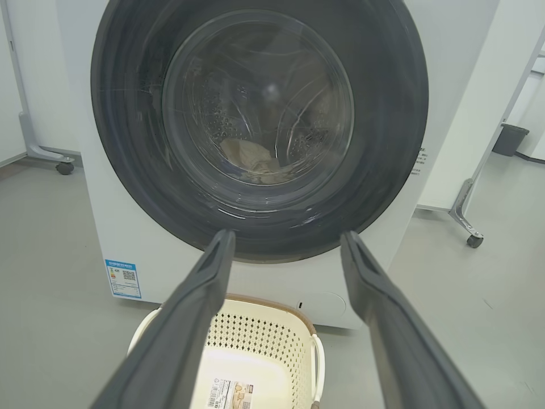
Question: Please verify whether the lens is less than 0.4 m from the surface at column 308, row 270. (Y/N)
Answer: N.

Question: Please verify whether the lens is less than 1 m from the surface at column 102, row 240. (Y/N)
Answer: Y.

Question: Please verify whether the lens is less than 0.05 m from the surface at column 413, row 346. (Y/N)
Answer: N.

Question: Please verify whether the lens is less than 2.4 m from the surface at column 523, row 222. (Y/N)
Answer: Y.

